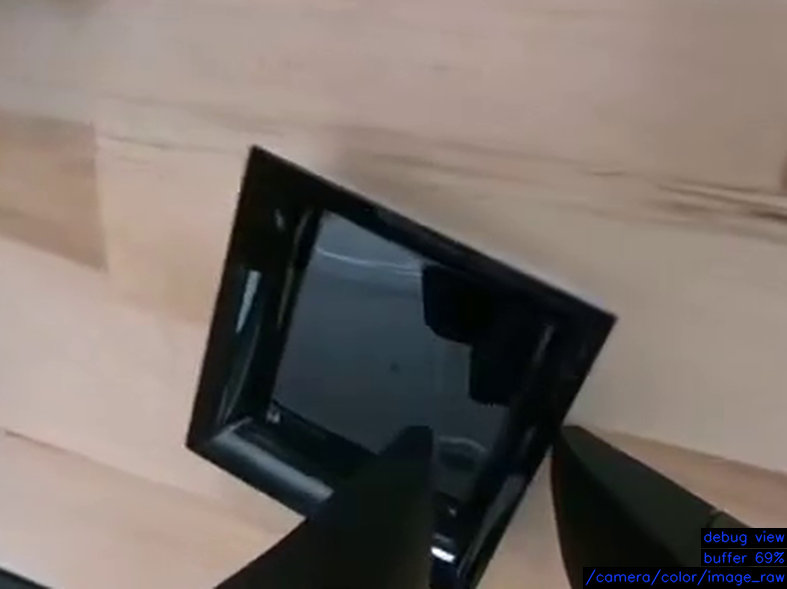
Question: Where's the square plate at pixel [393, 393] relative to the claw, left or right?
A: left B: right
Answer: A

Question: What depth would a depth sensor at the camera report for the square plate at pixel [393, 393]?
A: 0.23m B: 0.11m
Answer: B

